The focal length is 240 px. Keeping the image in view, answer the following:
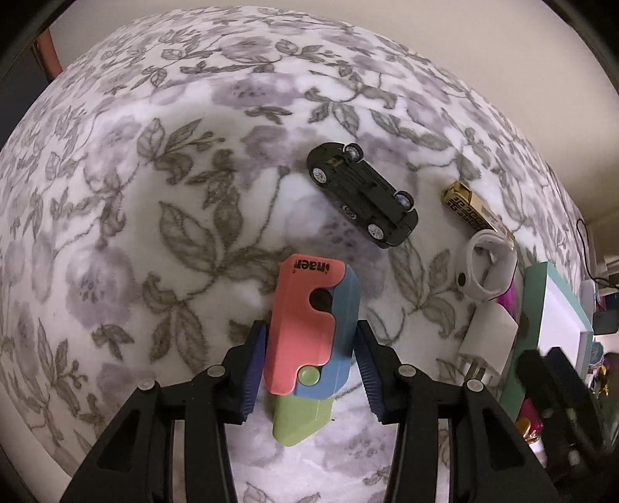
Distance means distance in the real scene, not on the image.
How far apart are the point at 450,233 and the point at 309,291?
0.12 m

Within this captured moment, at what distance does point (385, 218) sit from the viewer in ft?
0.41

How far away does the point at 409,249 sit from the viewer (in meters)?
0.15

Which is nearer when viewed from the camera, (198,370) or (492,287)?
(198,370)

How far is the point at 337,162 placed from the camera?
130 mm

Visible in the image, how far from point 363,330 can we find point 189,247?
107 millimetres

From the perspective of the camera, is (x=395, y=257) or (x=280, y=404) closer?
(x=280, y=404)

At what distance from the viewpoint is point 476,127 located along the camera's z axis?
20.8 cm

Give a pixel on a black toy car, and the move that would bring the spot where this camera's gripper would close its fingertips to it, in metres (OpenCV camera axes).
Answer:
(362,197), offset (0.030, -0.073, -0.004)

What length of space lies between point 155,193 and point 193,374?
0.12m

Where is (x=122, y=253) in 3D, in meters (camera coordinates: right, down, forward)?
(-0.120, -0.008, 0.119)

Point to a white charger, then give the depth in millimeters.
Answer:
(488, 343), 120 millimeters

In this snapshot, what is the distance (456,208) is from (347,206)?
0.10 metres

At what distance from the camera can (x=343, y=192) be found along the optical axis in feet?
0.41

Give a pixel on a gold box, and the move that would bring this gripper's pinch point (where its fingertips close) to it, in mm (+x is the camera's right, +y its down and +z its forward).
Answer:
(474, 211), offset (130, -78, 20)

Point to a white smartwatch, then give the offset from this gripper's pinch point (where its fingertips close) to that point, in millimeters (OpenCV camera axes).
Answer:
(486, 271), offset (151, -30, 30)

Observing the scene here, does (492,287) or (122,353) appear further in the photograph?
(492,287)

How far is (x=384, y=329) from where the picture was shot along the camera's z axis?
5.38 inches

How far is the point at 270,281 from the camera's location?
132mm

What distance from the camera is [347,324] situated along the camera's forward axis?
111 mm

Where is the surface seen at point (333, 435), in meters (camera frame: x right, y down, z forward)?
(0.015, 0.103, 0.118)
